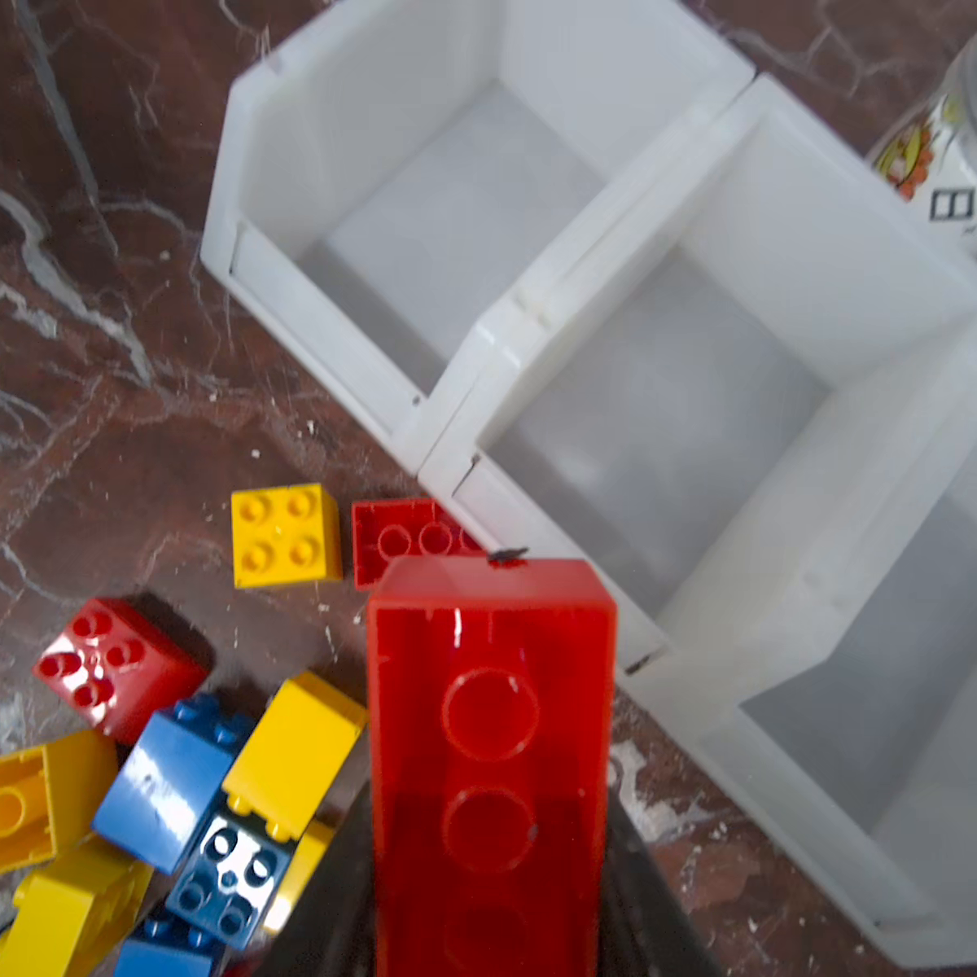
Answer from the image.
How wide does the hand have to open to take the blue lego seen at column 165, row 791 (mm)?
33 millimetres
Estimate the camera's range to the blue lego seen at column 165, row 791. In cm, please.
18.4 centimetres
